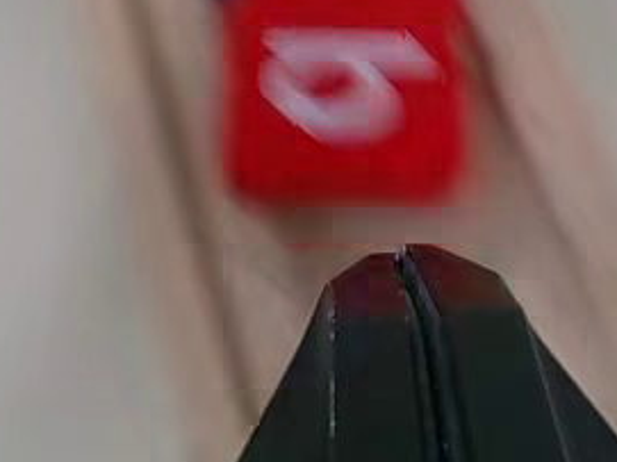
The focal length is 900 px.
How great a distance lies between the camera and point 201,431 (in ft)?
0.367

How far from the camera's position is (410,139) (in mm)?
109

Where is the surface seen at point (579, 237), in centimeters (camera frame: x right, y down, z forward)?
(3.5, 0.1, 11.4)

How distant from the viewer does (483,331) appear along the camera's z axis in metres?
0.071

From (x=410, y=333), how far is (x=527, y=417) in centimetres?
1.2

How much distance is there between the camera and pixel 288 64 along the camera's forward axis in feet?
0.367

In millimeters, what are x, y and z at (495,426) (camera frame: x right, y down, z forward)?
(13, 14, 65)

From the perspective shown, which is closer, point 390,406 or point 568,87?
point 390,406

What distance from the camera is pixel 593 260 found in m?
0.113

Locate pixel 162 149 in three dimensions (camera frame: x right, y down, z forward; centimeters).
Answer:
(-2.0, -1.1, 12.3)

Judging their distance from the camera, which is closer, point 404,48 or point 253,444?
point 253,444

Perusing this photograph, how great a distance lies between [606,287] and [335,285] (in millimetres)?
44

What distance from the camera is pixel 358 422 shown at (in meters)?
0.065

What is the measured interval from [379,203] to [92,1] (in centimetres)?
5.5

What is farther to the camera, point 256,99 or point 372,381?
point 256,99

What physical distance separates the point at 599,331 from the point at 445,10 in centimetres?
4.5

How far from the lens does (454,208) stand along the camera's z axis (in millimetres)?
117

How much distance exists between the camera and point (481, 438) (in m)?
0.064

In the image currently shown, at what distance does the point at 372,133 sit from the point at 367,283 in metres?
0.031

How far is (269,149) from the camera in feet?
0.368
